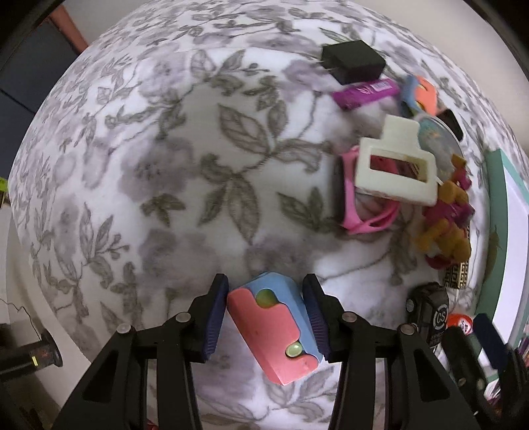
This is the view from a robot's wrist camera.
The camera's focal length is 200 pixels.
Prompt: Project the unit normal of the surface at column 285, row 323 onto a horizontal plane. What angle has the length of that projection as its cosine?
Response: ~81 degrees

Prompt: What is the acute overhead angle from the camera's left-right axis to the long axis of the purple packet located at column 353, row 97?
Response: ~29 degrees

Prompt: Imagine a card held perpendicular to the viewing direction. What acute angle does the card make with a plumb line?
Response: ~80 degrees

